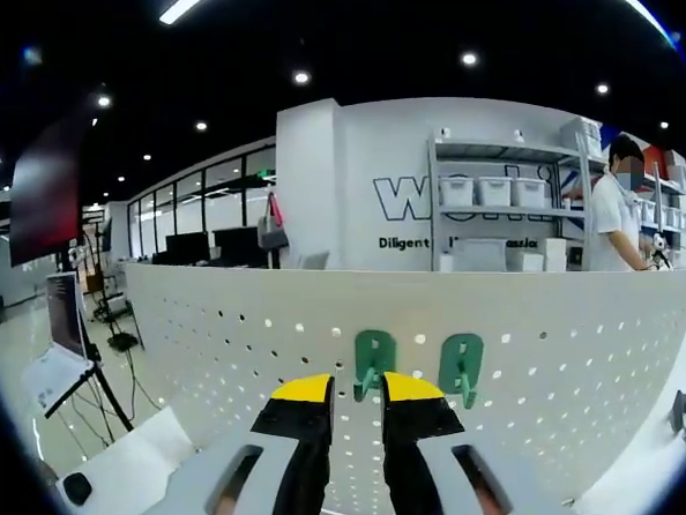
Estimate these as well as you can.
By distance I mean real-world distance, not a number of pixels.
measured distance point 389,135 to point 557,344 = 2.66 m
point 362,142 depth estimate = 2.46 m
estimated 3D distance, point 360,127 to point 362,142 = 0.19 m
